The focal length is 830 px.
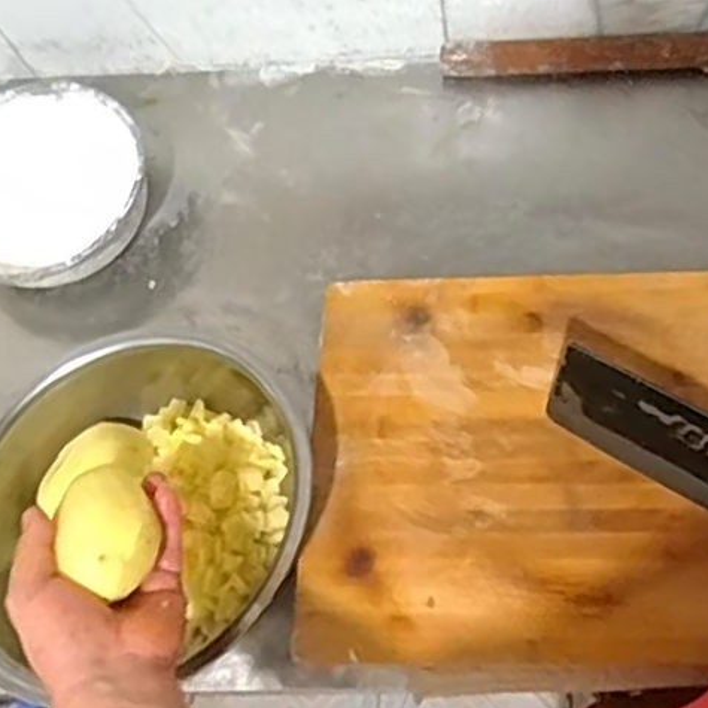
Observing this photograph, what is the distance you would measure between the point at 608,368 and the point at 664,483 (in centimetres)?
11.2

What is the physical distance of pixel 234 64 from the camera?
877 millimetres

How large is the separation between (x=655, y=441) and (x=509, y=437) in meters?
0.119

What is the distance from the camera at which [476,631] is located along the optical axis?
24.53 inches

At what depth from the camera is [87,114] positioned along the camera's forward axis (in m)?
0.802

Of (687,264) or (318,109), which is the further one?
(318,109)

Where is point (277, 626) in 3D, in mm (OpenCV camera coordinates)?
(-54, 209, 688)

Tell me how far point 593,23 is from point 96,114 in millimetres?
483

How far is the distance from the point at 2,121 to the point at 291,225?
0.283 metres

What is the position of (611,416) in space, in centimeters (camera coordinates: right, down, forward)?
(19.5, 4.7, 61.1)

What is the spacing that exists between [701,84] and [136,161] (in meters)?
0.539

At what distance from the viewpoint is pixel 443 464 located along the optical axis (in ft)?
2.209

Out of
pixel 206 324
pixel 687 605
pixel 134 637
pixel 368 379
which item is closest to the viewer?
pixel 134 637

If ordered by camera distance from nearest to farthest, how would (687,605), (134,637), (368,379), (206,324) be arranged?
(134,637) < (687,605) < (368,379) < (206,324)

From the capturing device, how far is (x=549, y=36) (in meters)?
0.786

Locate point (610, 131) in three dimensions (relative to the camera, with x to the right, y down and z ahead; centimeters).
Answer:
(25.0, -21.6, 76.7)

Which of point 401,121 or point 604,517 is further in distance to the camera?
point 401,121

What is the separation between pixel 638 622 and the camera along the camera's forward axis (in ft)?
1.958

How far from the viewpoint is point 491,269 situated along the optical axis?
0.757 meters

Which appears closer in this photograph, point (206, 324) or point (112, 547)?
point (112, 547)

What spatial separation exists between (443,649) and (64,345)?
450 millimetres

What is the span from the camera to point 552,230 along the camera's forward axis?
75.3 centimetres

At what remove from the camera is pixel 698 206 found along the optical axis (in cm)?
73.3
